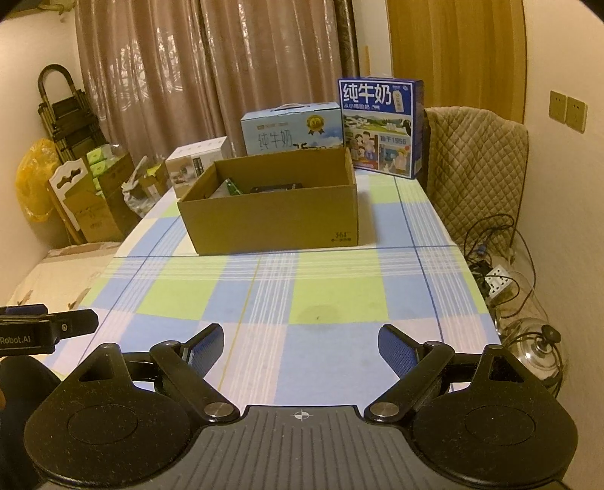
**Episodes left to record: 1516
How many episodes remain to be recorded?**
There are 1516 episodes left to record.

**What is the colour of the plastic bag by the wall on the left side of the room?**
The plastic bag is yellow.

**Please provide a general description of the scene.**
A black gripper faces a table covered with a checked cloth, on which an open cardboard box stands in front of several other boxes. A quilted chair and a tangle of cables are on the right, while curtains hang in the background. Further boxes, bags and a folded item with a black frame are gathered on the left.

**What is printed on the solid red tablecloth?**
The tablecloth is not solid red; it has a checked pattern of blue, yellow-green and white.

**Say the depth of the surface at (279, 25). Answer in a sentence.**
I'd say 46.4 in.

